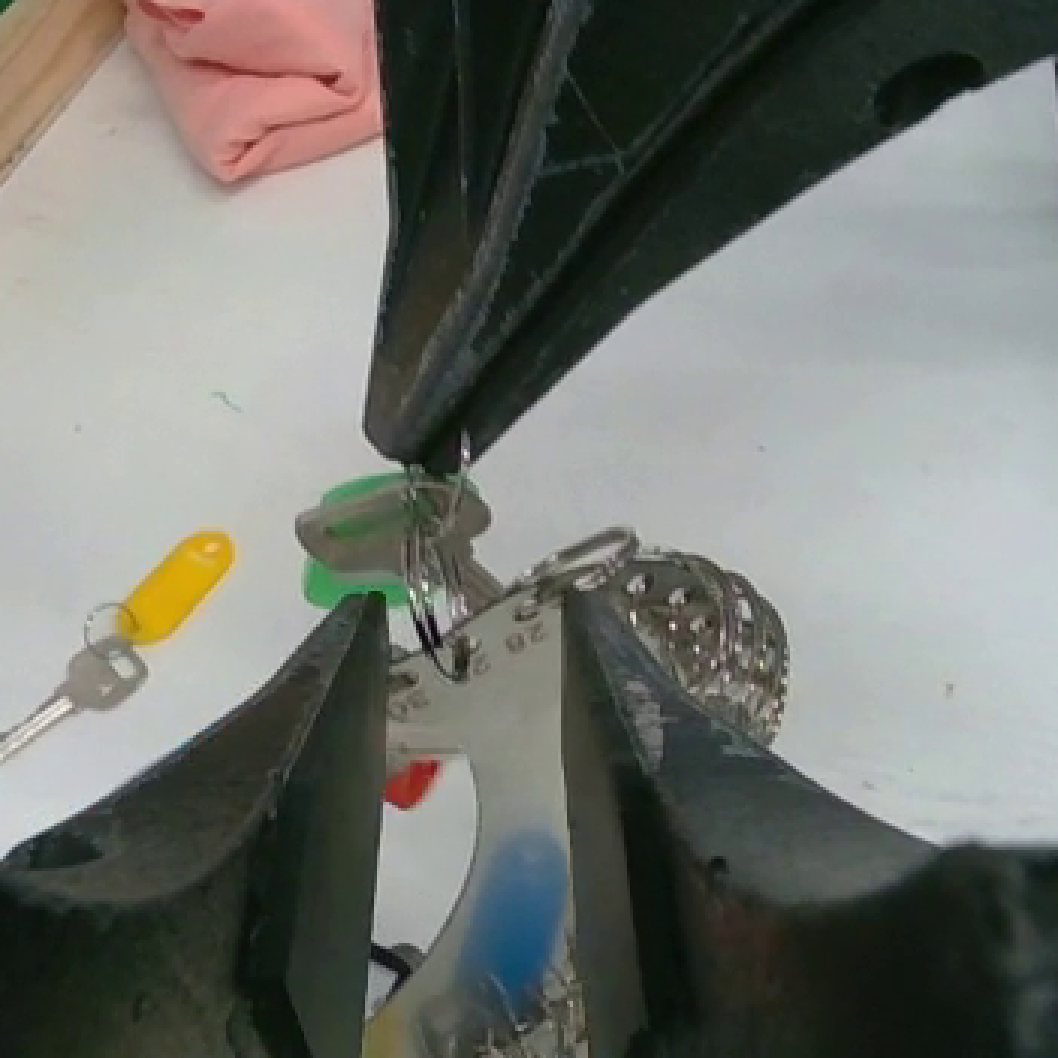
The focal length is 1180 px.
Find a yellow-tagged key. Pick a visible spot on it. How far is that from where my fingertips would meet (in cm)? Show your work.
Where the fingertips would meet: at (469, 614), depth ≈ 14.9 cm
Yellow-tagged key: at (200, 562), depth ≈ 39.1 cm
Forward = object depth - fingertip depth = 39.1 - 14.9 = 24.2 cm
Right of the fingertips ≈ -9.3 cm
Down from the fingertips ≈ 1.4 cm
Total distance = sqrt(forward^2 + right^2 + down^2) = sqrt(24.2^2 + (-9.3)^2 + 1.4^2) = 26.0 cm
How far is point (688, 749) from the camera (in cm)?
9.3
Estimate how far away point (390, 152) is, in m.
0.141
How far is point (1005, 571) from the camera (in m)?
0.354
